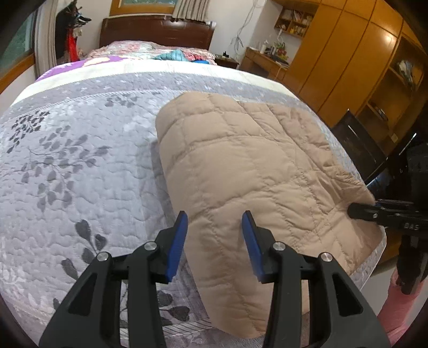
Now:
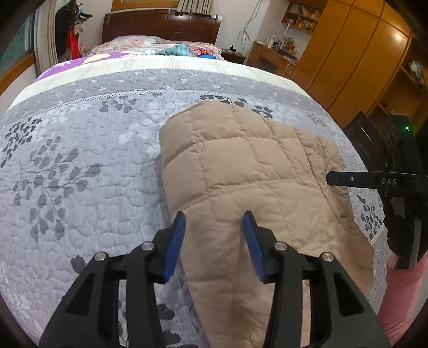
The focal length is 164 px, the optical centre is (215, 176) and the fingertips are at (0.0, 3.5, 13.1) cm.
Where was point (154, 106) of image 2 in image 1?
[154, 103]
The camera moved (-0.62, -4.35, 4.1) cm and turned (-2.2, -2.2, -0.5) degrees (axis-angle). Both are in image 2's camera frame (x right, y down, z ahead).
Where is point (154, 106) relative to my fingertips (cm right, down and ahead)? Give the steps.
In image 1: (154, 103)
Lens distortion: too large to triangulate
Depth by eye ≈ 28.9 cm
Right of the camera ≈ -12.1 cm
Down from the camera ≈ -13.8 cm
Offset = (right, down, depth) - fingertips = (-12.1, -13.8, 28.9) - (0.0, 3.5, 13.1) = (-12.1, -17.3, 15.8) cm
Between the fingers? no
